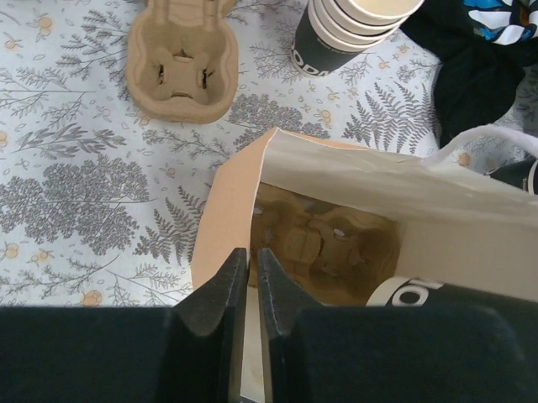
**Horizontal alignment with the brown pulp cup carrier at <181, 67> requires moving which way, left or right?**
Left.

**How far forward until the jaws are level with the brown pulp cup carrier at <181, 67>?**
27.8 centimeters.

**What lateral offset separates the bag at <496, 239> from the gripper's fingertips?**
17.6 centimeters to the right.

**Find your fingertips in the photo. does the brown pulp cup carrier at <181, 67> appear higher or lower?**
Higher.

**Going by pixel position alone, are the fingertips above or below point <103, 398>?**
Above.

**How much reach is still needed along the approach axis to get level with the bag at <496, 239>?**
6.8 centimeters.

